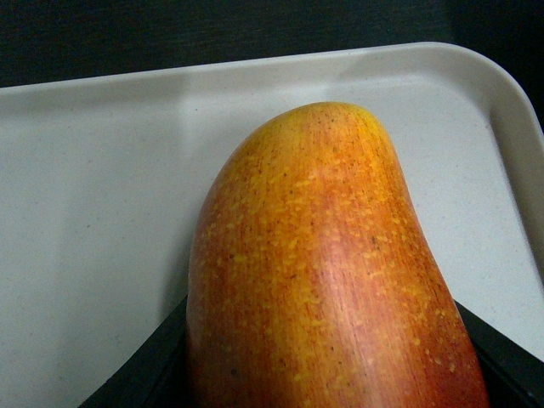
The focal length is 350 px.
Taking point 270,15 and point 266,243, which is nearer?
point 266,243

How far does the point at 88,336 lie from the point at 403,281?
97 mm

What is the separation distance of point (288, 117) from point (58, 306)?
3.75 inches

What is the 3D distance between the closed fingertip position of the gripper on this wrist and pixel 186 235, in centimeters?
4.4

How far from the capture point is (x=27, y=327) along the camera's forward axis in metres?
0.107

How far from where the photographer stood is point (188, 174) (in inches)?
4.72

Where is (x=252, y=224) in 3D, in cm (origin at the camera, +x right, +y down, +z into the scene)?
(-0.5, 0.2, 6.3)

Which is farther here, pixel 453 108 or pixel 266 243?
pixel 453 108

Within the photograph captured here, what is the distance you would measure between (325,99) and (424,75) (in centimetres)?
3.8

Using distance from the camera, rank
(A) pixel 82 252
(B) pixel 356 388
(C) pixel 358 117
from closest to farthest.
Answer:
1. (B) pixel 356 388
2. (C) pixel 358 117
3. (A) pixel 82 252

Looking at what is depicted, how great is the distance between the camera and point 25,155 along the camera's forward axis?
4.89 inches

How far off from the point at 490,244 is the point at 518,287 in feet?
0.050

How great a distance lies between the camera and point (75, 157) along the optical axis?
124 millimetres

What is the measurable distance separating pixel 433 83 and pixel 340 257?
9.8 centimetres

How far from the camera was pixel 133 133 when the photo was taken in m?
0.125

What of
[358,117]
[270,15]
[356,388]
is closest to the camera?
[356,388]

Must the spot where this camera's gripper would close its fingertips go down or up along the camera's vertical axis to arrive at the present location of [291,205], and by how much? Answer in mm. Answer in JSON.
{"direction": "up", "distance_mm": 24}

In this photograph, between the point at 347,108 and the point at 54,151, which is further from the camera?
the point at 54,151

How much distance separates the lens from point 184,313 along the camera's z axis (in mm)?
79

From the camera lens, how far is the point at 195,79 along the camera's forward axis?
4.93 inches

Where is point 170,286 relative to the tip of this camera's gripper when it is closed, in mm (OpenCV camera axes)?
(-44, 1, 10)

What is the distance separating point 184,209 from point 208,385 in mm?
67

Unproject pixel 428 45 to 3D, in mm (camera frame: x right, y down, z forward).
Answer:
(52, -58, 119)

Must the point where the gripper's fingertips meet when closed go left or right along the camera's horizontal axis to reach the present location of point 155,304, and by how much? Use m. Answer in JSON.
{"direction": "left", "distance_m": 0.048}

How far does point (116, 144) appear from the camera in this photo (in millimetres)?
124

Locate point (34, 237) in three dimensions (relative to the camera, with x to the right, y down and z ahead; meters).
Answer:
(-0.084, 0.009, 0.116)

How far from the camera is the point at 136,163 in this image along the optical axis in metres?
0.122
